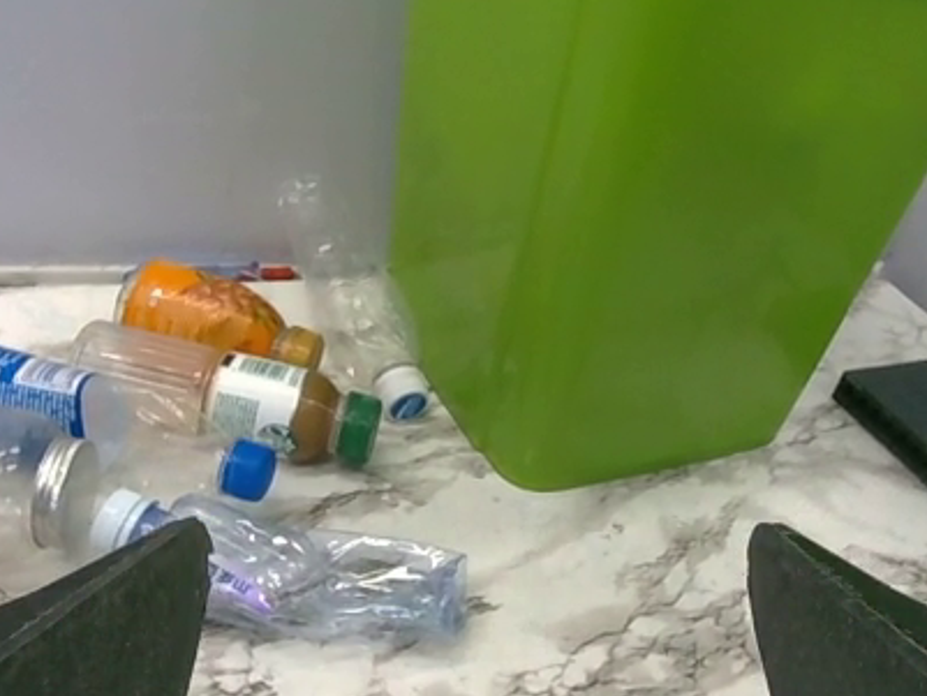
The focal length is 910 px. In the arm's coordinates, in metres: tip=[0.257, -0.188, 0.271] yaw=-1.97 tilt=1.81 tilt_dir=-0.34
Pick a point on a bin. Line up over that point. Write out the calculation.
Bin: at (687, 77)
Going straight down, the gripper lands: below the picture
Gap right in the picture ~ 0.077 m
Gap up in the picture ~ 0.297 m
Picture right, in the arm's axes = (cos(yaw), sin(yaw)) = (cos(-1.97), sin(-1.97)) = (-0.389, -0.921)
Picture up, in the arm's axes = (-sin(yaw), cos(yaw)) = (0.921, -0.389)
Move = gap right * picture right + gap up * picture up = 0.077 * (-0.389, -0.921) + 0.297 * (0.921, -0.389) = (0.244, -0.186) m
Target = tip + move = (0.257, -0.188) + (0.244, -0.186) = (0.501, -0.374) m
Distance to move = sqrt(0.244**2 + (-0.186)**2) = 0.307 m
Lined up before the move (within 0.02 m)? 0.307 >= 0.02, so no
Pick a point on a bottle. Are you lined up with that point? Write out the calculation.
Bottle: at (183, 384)
Going straight down, the gripper lands: below the picture
Gap right in the picture ~ -0.139 m
Gap up in the picture ~ 0.304 m
Picture right, in the arm's axes = (cos(yaw), sin(yaw)) = (cos(-1.97), sin(-1.97)) = (-0.389, -0.921)
Picture up, in the arm's axes = (-sin(yaw), cos(yaw)) = (0.921, -0.389)
Move = gap right * picture right + gap up * picture up = -0.139 * (-0.389, -0.921) + 0.304 * (0.921, -0.389) = (0.334, 0.010) m
Target = tip + move = (0.257, -0.188) + (0.334, 0.010) = (0.591, -0.178) m
Distance to move = sqrt(0.334**2 + 0.010**2) = 0.334 m
Lined up (within 0.02 m)? 0.334 >= 0.02, so no
